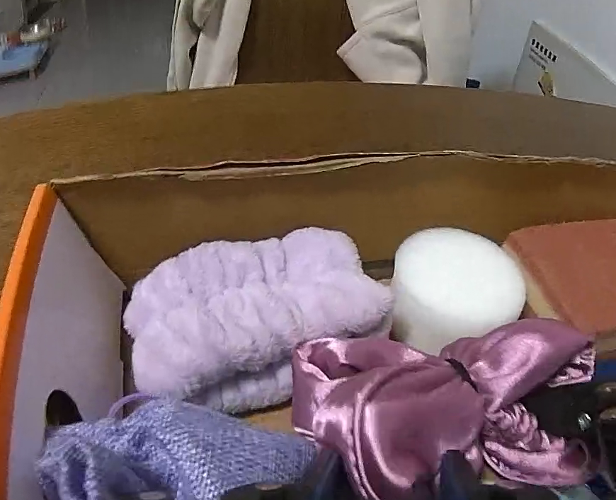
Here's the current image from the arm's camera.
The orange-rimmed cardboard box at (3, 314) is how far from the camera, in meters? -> I'd say 0.144 m.
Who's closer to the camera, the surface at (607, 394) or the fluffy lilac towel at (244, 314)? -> It's the surface at (607, 394).
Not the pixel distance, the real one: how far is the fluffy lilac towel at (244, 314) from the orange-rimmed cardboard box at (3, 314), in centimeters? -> Roughly 8.6 cm in a straight line.
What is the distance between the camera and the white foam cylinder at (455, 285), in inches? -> Somewhere near 8.5 in.
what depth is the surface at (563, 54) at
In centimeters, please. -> Roughly 113.1 cm.
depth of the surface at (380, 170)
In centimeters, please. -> It's 23.1 cm away.
